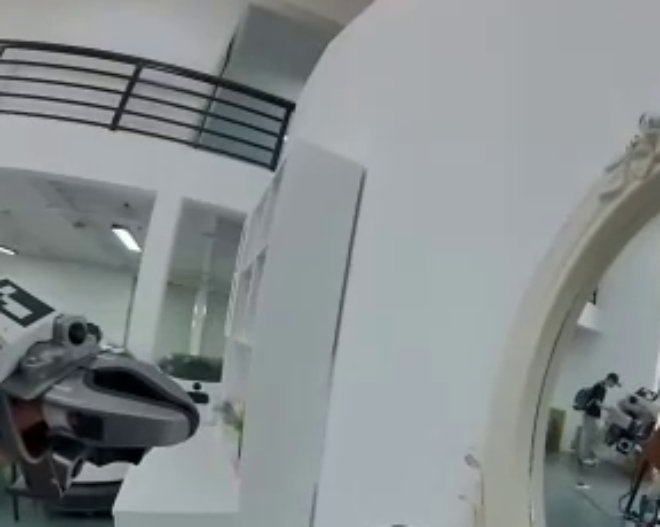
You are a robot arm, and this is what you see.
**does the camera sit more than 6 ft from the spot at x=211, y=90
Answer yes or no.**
Yes

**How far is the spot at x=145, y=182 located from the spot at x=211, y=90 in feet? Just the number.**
4.4

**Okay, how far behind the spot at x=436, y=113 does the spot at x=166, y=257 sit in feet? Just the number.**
7.3

